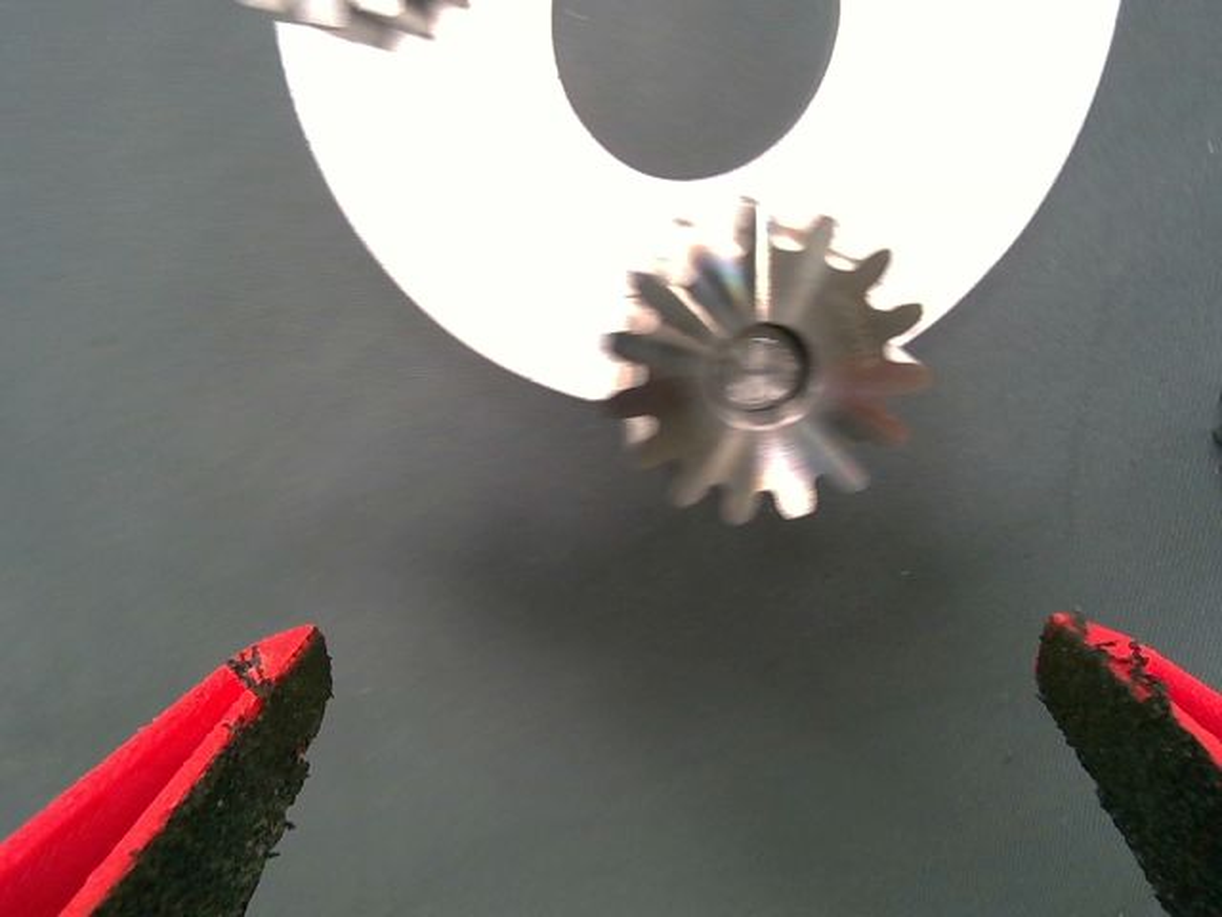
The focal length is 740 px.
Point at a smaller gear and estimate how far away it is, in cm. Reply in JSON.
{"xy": [766, 362], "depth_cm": 11.0}
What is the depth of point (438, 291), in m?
0.137
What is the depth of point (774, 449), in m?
0.110
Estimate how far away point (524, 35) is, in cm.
12.1
